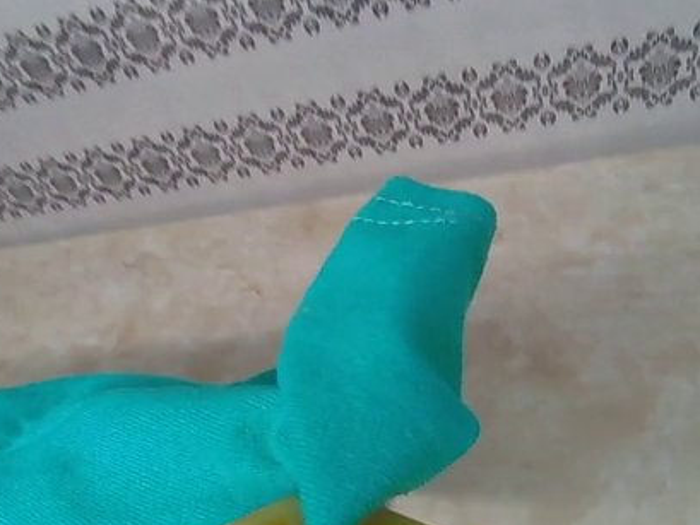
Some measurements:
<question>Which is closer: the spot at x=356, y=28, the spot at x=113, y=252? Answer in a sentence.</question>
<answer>I'd say the spot at x=356, y=28.</answer>
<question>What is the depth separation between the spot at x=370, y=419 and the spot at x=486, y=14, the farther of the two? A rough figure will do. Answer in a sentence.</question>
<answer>It's 46 cm farther away.</answer>
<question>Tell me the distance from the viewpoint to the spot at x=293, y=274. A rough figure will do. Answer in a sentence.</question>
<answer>It's about 62 cm away.</answer>
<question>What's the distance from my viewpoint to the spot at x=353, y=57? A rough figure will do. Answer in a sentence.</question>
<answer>I'd estimate 58 cm.</answer>
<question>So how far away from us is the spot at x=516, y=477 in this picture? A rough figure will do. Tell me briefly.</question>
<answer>Roughly 43 cm.</answer>
